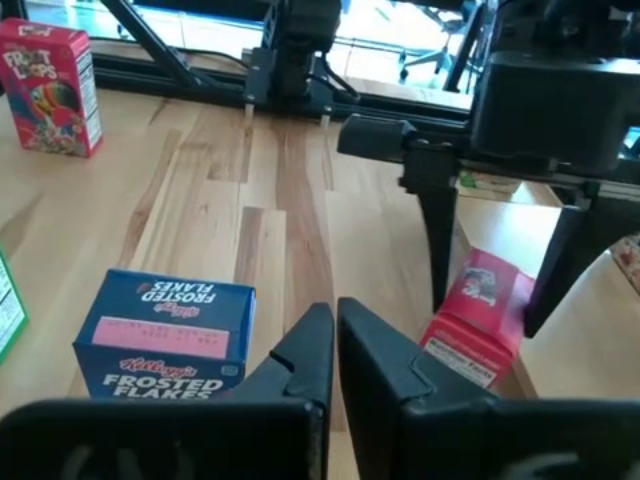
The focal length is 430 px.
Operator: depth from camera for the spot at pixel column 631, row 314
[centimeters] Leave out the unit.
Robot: 36.9
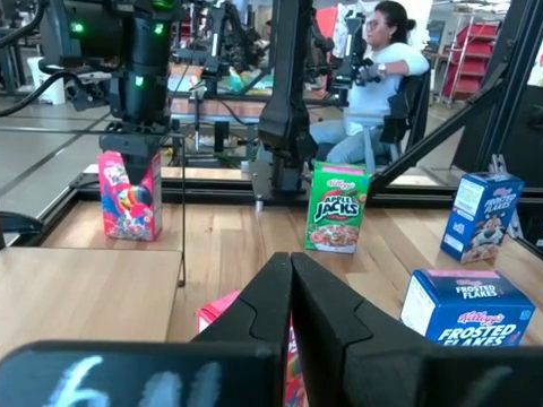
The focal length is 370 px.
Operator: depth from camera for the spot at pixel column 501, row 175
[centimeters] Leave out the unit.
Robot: 51.0
